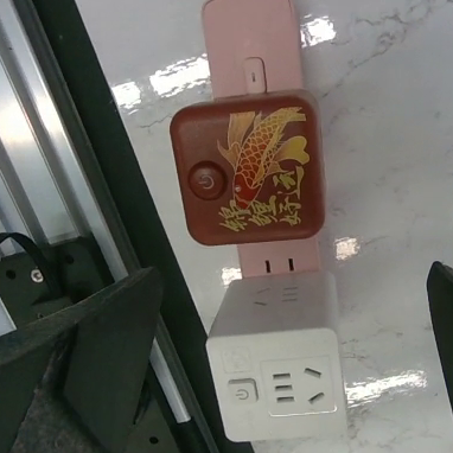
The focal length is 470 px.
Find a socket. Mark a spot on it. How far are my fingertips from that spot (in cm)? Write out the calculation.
Where the fingertips would meet: pixel (291, 280), depth ≈ 14.9 cm
Socket: pixel (273, 338), depth ≈ 20.1 cm
Ahead = object depth - fingertip depth = 20.1 - 14.9 = 5.2 cm
Right of the fingertips ≈ -0.9 cm
Down from the fingertips ≈ 3.2 cm
Straight-line distance = √(ahead² + right² + down²) = √(5.2² + (-0.9)² + 3.2²) = 6.2 cm
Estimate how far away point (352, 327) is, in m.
0.295
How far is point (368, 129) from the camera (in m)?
0.256
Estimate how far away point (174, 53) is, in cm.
24.9
